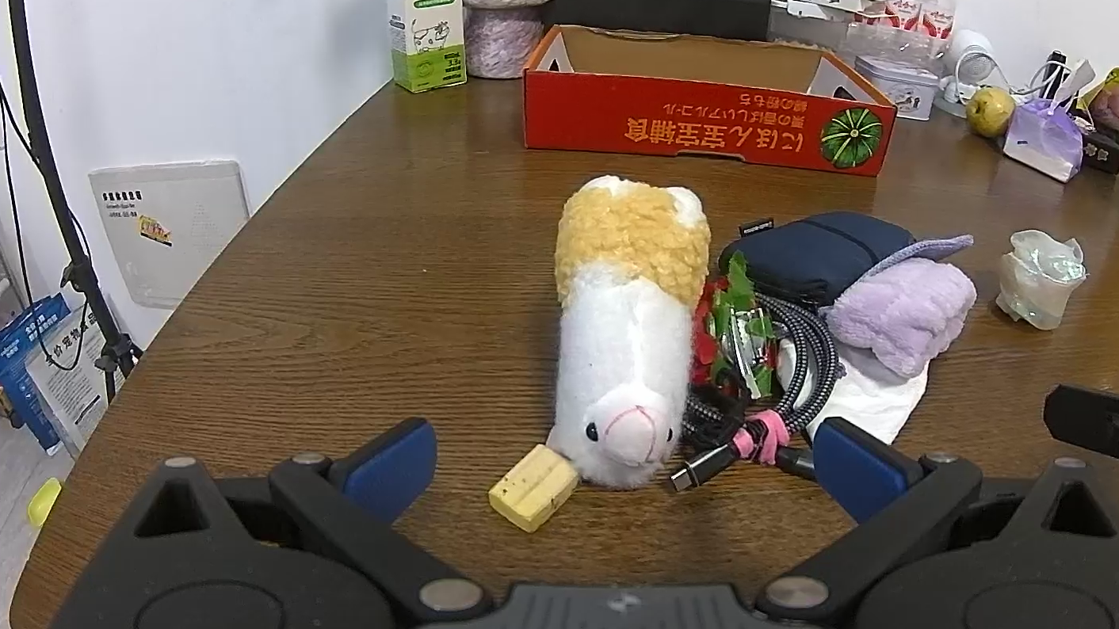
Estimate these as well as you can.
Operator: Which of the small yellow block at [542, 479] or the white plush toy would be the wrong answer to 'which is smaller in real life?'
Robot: the white plush toy
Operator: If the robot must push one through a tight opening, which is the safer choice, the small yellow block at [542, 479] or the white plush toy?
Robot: the small yellow block
